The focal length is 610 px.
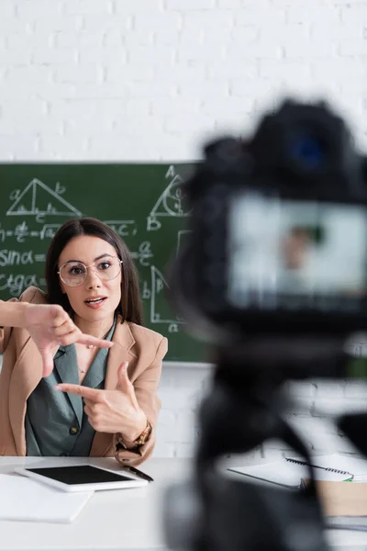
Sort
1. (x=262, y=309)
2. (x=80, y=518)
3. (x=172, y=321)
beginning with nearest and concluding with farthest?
(x=262, y=309) < (x=80, y=518) < (x=172, y=321)

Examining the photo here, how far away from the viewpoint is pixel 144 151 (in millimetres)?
2646

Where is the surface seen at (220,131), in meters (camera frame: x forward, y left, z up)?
(0.38, -0.02, 0.09)

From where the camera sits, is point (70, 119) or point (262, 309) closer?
point (262, 309)

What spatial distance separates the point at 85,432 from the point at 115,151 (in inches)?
52.5

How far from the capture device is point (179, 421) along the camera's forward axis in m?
2.59

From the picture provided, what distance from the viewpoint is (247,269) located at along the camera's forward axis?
0.33 m

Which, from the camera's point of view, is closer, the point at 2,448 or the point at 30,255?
the point at 2,448

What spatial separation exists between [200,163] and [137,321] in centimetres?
173

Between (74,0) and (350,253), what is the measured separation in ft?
8.92

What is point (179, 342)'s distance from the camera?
256 cm

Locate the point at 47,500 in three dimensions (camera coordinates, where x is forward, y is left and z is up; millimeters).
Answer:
(1172, 262, -433)

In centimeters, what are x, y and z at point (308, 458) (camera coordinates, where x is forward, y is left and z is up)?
(37, -8, -11)

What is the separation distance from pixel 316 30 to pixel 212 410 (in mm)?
2577

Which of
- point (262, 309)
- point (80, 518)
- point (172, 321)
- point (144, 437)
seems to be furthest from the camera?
point (172, 321)

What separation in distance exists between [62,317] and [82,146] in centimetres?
146

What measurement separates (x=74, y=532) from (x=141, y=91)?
2055 mm

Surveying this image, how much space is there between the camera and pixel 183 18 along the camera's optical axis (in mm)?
2650

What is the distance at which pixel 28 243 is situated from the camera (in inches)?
105

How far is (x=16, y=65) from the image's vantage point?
2732mm

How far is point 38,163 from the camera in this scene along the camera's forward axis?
2672 mm

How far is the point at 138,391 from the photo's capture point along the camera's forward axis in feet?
5.93

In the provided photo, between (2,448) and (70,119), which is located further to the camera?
(70,119)
